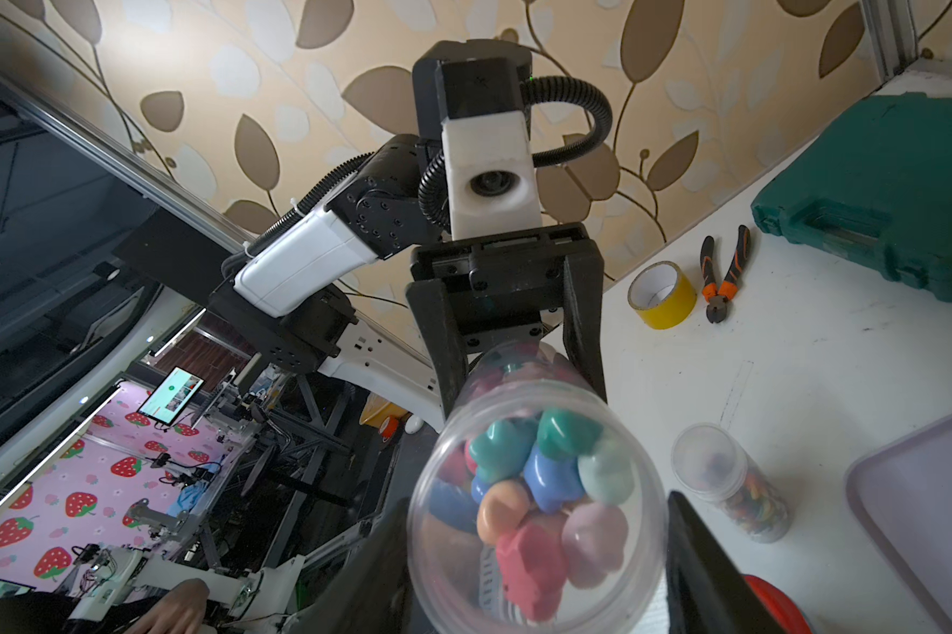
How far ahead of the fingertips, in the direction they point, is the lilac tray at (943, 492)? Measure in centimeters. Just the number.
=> 13
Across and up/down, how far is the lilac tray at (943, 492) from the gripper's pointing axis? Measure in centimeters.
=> right 31; down 15
